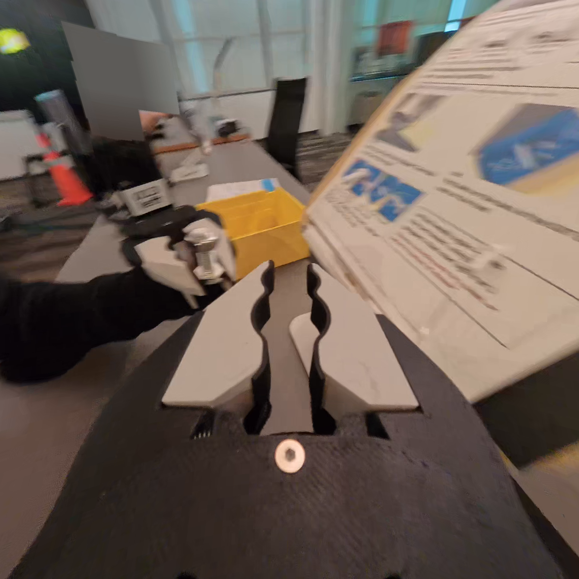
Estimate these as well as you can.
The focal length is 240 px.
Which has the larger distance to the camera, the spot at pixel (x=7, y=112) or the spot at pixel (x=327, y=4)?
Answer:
The farther one is the spot at pixel (x=327, y=4).
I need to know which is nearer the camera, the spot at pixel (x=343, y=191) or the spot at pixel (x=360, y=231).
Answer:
The spot at pixel (x=360, y=231), I think.
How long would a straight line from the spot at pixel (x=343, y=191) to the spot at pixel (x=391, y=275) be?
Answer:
Roughly 15.5 cm in a straight line.
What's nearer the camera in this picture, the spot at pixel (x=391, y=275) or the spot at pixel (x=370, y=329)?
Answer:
I'd say the spot at pixel (x=370, y=329).
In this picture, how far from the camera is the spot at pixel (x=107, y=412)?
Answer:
Depth: 6.1 cm.
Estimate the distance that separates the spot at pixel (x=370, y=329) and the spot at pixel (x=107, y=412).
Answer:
Around 8.1 cm, point to point.
